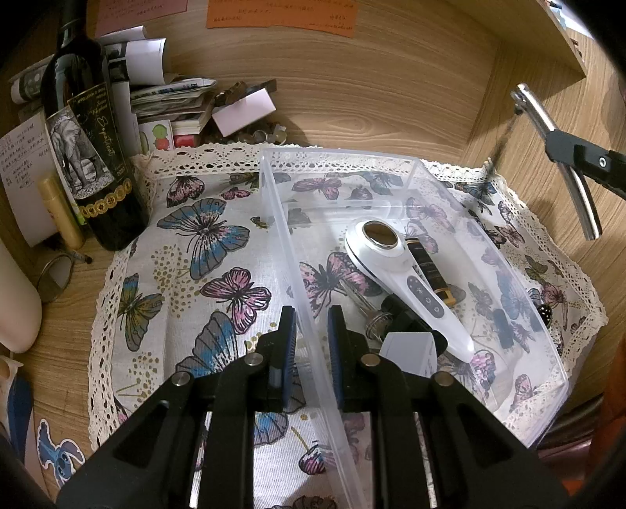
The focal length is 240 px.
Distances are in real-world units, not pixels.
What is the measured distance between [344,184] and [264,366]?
0.629 feet

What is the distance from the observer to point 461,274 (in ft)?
0.73

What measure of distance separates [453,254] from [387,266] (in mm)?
125

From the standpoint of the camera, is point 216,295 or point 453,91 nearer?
point 216,295

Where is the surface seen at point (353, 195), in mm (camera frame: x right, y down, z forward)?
(43, -61, 247)

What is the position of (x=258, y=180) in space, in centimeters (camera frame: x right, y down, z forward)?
(-6.3, -8.4, 26.6)

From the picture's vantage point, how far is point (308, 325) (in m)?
0.11

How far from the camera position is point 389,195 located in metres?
0.25

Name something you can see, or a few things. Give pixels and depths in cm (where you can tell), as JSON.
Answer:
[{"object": "butterfly cloth", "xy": [188, 274], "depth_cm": 17.8}, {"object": "clear plastic box", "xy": [540, 325]}, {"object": "dark wine bottle", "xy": [90, 149]}, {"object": "yellow tube", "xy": [59, 212]}]

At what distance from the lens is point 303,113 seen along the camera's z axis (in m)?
0.33

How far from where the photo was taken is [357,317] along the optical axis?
17.5 centimetres

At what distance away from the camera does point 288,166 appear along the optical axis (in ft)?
0.64

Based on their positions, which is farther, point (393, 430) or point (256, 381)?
point (256, 381)

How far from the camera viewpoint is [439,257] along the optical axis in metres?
0.23

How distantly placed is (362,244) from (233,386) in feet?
0.46

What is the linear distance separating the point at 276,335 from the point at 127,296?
0.502 feet

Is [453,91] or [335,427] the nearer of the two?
[335,427]

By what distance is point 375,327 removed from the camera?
169 mm
